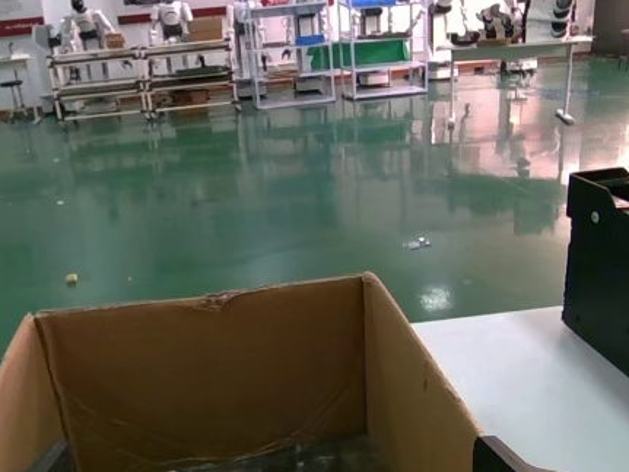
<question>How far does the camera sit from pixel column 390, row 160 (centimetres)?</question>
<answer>437.5</answer>
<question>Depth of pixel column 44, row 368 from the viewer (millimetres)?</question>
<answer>382</answer>
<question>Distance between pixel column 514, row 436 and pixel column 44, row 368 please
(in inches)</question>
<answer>14.4</answer>
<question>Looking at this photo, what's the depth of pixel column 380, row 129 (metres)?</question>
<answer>5.256</answer>
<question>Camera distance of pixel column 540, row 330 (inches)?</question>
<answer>24.6</answer>
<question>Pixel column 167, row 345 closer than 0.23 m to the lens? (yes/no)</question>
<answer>no</answer>
